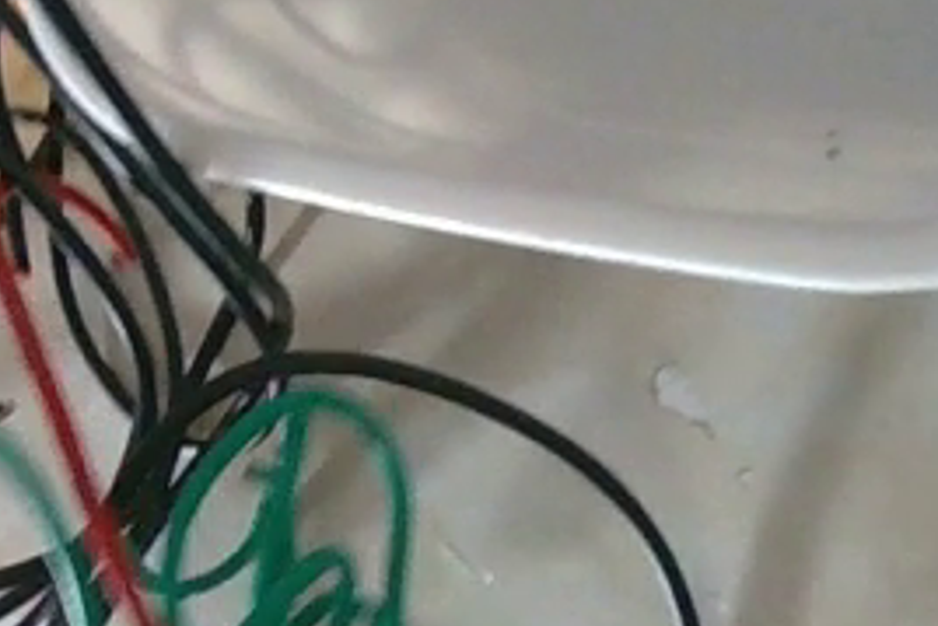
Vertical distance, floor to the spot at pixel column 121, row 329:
0.000 m
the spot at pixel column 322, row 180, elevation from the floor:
0.064 m
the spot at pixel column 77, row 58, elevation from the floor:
0.065 m
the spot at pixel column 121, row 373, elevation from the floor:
0.000 m
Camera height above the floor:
0.179 m
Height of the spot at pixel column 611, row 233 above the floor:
0.064 m
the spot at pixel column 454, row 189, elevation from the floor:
0.063 m
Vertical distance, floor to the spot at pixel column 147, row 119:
0.063 m
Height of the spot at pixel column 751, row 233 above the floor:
0.064 m
